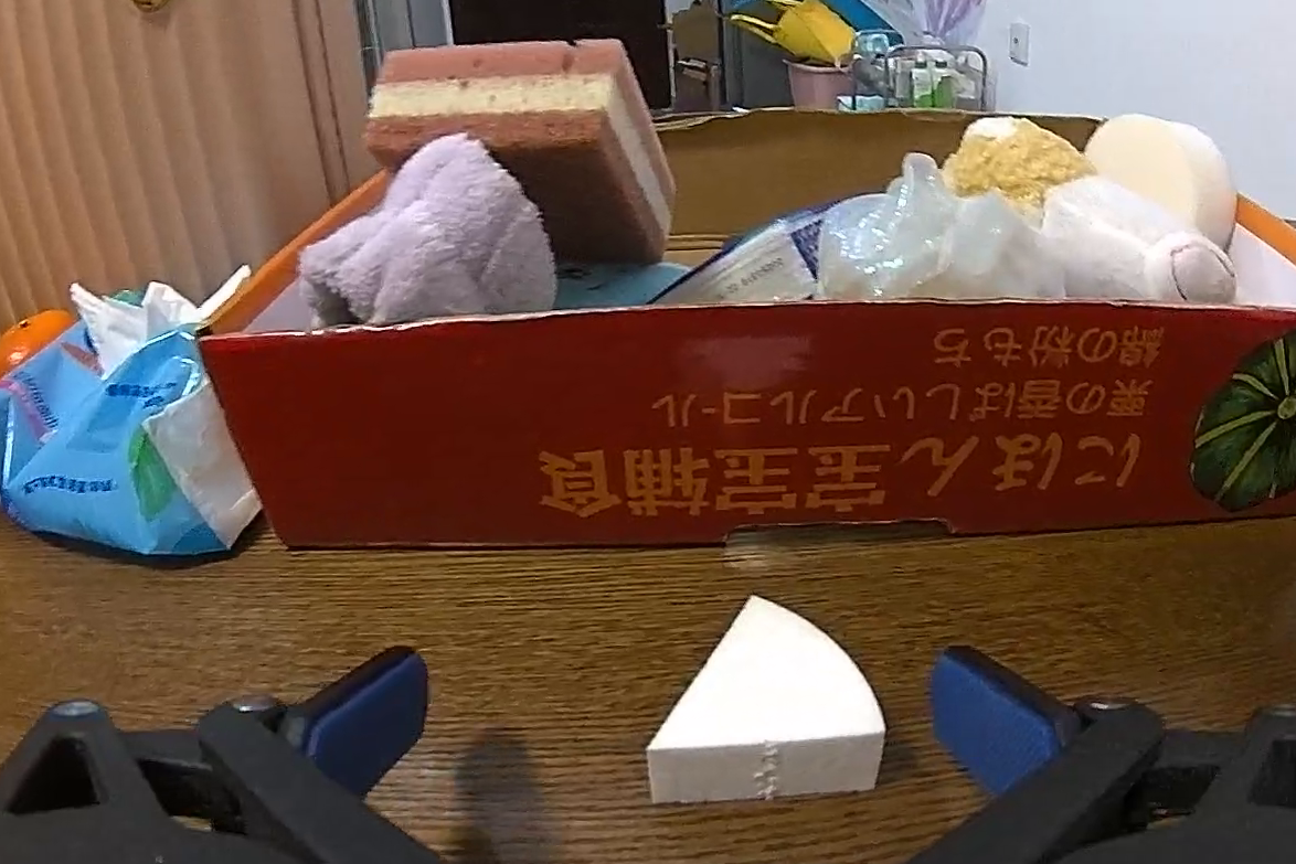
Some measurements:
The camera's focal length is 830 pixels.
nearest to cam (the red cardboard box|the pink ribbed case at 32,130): The red cardboard box
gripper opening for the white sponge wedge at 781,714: 0.04 metres
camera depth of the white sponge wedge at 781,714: 0.14 metres
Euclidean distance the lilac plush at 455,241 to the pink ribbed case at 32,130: 0.27 metres
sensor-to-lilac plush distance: 0.18 metres
